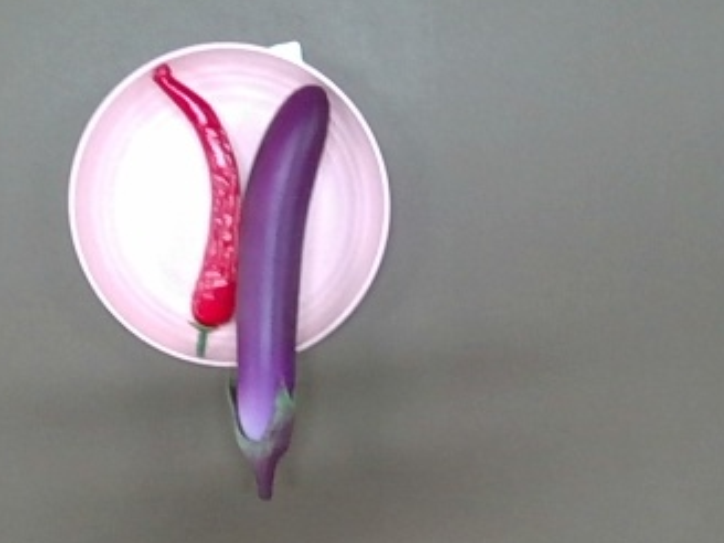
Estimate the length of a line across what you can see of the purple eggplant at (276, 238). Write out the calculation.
True size: about 22.1 cm
Edges: (250, 463), (293, 94)
Apparent size = sqrt((293 - 250)^2 + (463 - 94)^2) = 371 px
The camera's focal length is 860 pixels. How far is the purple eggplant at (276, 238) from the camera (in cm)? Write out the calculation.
Depth = focal length * true size / apparent size = 860 * 22.1 / 371 = 51.2 cm
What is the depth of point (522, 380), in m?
0.577
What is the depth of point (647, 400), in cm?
58.1
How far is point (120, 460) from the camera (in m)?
0.580
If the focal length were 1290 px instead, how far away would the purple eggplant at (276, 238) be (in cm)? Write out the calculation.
Depth = focal length * true size / apparent size = 1290 * 22.1 / 371 = 76.8 cm
